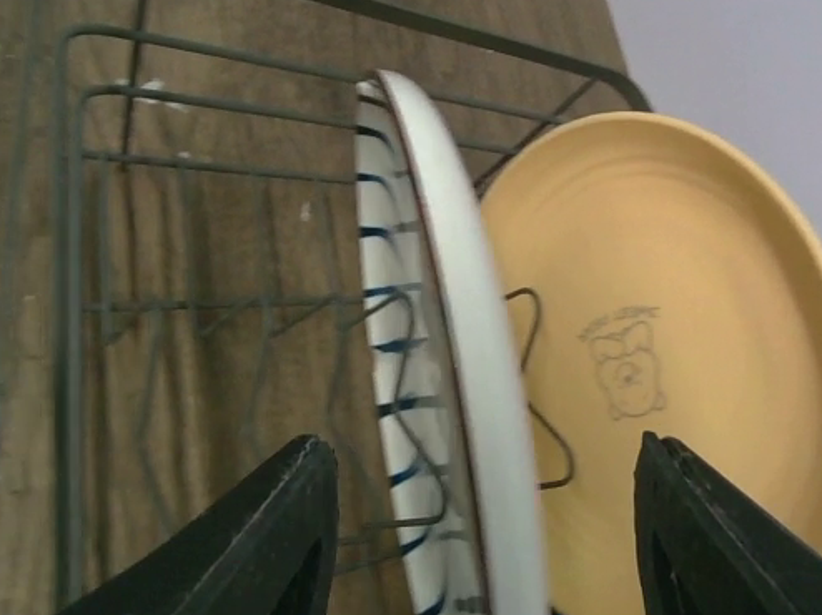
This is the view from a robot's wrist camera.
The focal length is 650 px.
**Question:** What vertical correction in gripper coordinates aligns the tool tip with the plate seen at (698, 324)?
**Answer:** 2.2 inches down.

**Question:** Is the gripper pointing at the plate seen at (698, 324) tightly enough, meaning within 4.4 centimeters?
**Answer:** no

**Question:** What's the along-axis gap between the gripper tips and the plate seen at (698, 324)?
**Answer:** 5.2 inches.

